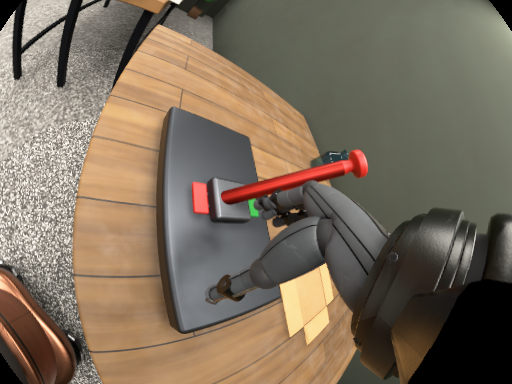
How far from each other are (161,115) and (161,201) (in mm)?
174

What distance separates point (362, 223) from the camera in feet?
0.213

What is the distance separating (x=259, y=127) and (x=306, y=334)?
1.816ft

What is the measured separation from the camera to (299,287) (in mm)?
361

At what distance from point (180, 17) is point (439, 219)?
12.920 feet

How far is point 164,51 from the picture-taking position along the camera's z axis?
328 millimetres

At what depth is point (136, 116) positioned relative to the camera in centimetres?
23.3

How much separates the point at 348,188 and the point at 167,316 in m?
0.786

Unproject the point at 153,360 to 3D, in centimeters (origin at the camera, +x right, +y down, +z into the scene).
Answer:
(-12.1, 20.0, 12.4)

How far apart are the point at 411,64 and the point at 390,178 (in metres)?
0.623

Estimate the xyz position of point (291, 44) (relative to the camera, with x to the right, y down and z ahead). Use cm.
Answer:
(27.7, -115.1, 107.6)

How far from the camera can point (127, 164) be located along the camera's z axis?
8.02 inches

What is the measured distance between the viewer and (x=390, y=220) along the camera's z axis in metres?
0.585

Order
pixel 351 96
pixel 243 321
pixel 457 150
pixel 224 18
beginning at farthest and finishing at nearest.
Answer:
1. pixel 224 18
2. pixel 351 96
3. pixel 457 150
4. pixel 243 321

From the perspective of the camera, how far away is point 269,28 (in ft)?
4.282

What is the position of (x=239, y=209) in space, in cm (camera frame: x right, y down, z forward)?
(-2.2, 2.3, 24.2)

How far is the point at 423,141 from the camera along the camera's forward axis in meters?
0.501

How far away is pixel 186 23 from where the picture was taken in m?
2.021

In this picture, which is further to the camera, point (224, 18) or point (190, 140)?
point (224, 18)

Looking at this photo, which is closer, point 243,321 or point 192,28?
point 243,321

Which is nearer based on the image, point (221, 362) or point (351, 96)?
point (221, 362)

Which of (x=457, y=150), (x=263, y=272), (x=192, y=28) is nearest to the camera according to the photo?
(x=263, y=272)

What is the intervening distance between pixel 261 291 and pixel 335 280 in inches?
8.31
